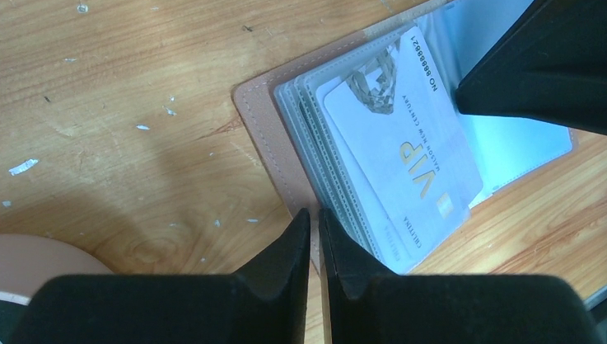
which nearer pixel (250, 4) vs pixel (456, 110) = Pixel (250, 4).
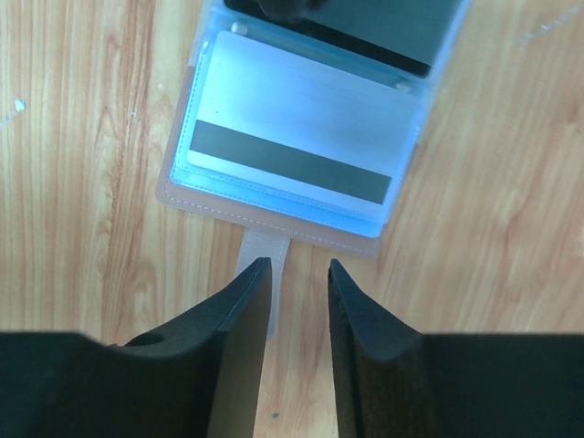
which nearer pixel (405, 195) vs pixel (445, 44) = Pixel (445, 44).
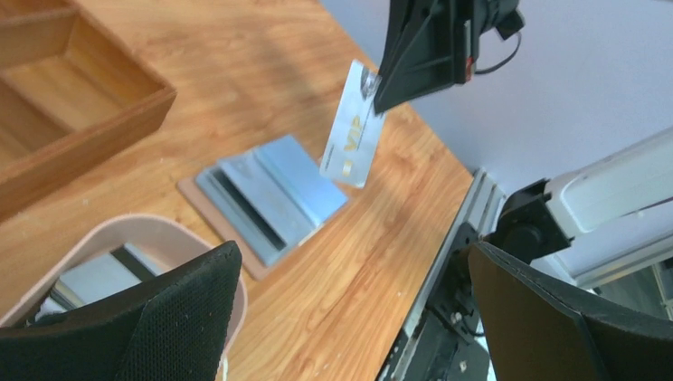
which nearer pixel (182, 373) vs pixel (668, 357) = Pixel (668, 357).
